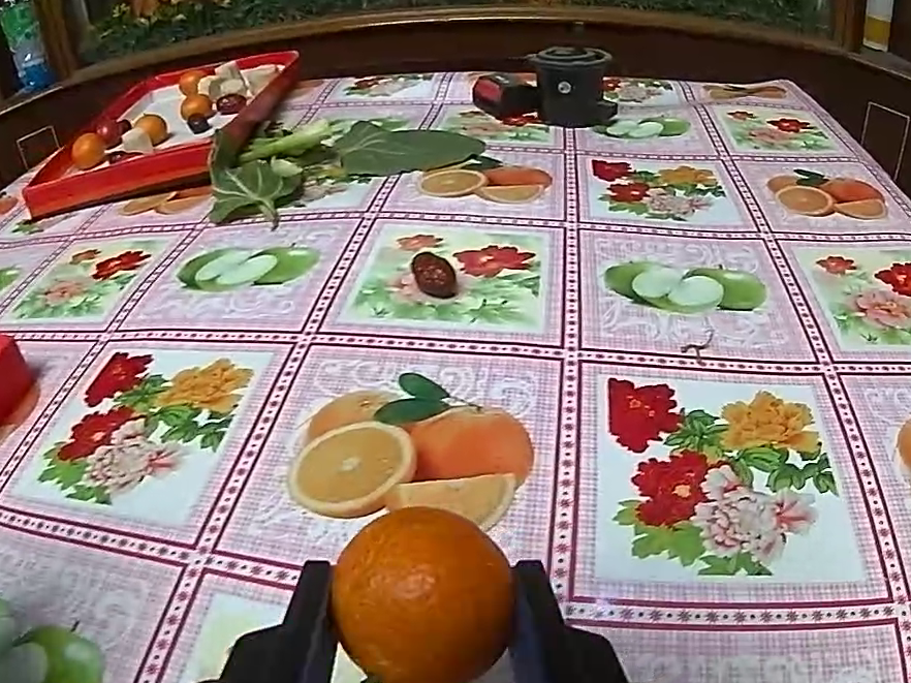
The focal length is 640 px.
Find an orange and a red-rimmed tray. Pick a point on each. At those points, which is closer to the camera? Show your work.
Orange: at (422, 586), depth ≈ 9.9 cm
Red-rimmed tray: at (61, 189), depth ≈ 45.1 cm
Depths: 9.9 < 45.1
Closer to the camera: orange
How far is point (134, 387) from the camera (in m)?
0.284
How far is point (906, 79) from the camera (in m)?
0.871
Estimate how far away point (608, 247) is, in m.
0.335
